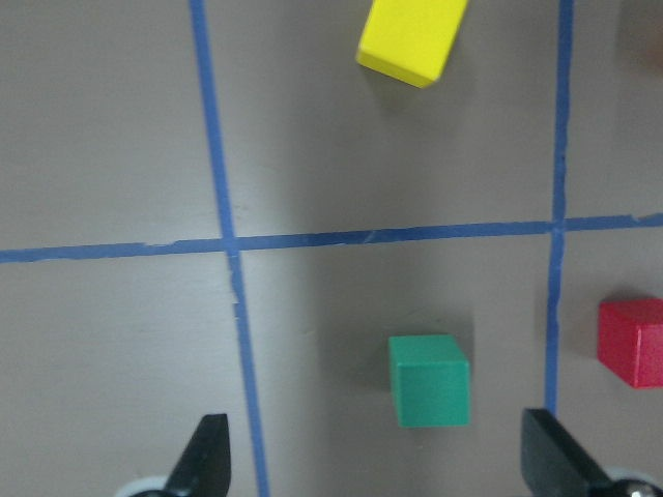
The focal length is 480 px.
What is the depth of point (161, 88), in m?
0.372
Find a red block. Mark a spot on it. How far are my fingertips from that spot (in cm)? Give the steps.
Where the fingertips would meet: at (371, 422), depth ~ 16.0 cm
Red block: at (629, 323), depth ~ 36.6 cm
Ahead = object depth - fingertip depth = 36.6 - 16.0 = 20.6 cm
Right of the fingertips ~ 21.3 cm
Down from the fingertips ~ -0.2 cm
Straight-line distance = sqrt(ahead**2 + right**2 + down**2) = sqrt(20.6**2 + 21.3**2 + (-0.2)**2) = 29.6 cm
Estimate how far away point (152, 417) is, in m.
0.428
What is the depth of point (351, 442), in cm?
43.1
